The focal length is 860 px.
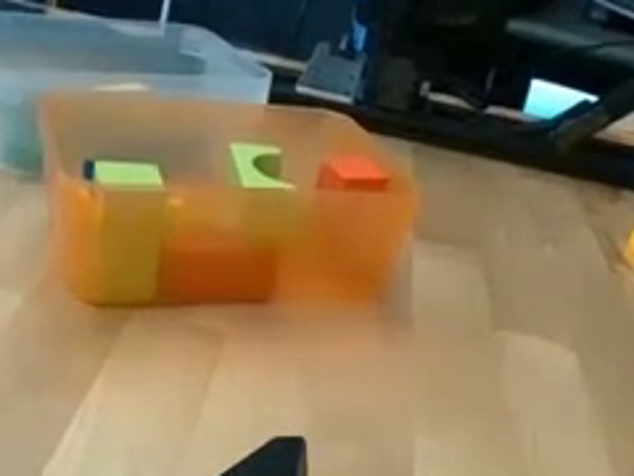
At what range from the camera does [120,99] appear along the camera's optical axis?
51.2 centimetres

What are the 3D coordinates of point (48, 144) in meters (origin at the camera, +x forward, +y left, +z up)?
(0.459, 0.137, 0.047)

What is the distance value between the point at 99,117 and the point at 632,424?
1.104 ft

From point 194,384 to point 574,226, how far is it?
14.63 inches

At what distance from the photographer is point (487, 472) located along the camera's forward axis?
1.180 ft

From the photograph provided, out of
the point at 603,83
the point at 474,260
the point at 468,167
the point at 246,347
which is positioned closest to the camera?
the point at 246,347

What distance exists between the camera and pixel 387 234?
0.463 metres

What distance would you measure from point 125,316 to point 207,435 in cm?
9.6

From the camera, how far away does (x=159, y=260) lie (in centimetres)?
42.4

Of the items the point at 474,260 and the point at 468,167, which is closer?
the point at 474,260

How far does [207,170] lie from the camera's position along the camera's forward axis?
1.701ft

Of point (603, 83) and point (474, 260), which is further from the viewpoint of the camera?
point (603, 83)

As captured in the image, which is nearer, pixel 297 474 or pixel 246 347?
pixel 297 474

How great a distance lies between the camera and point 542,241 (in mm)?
606

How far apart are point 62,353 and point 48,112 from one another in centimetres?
16.1

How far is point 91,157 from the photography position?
50.3 centimetres

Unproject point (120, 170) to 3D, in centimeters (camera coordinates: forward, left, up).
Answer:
(42.0, 9.3, 3.1)

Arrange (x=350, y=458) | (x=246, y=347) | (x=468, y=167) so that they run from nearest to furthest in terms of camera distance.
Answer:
(x=350, y=458)
(x=246, y=347)
(x=468, y=167)

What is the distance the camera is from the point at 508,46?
1.048m

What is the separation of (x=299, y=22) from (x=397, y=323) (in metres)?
0.834

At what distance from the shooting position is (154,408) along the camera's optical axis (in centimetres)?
36.1

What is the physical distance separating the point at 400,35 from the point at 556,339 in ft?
1.142

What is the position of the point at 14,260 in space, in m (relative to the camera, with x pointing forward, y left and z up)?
(0.453, 0.155, -0.013)
